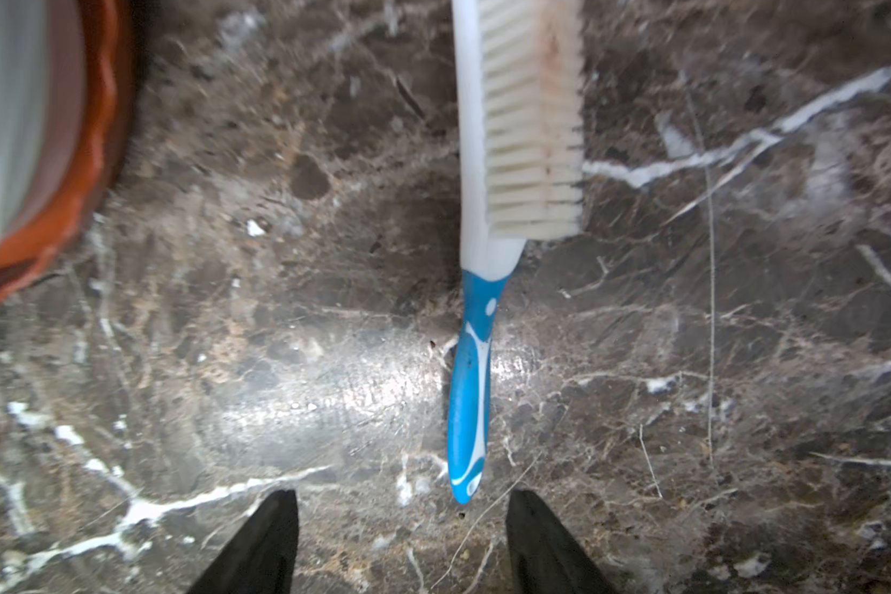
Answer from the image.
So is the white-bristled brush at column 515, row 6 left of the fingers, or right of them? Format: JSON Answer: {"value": "right"}
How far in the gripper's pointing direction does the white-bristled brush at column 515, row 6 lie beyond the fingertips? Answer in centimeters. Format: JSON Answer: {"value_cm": 8.9}
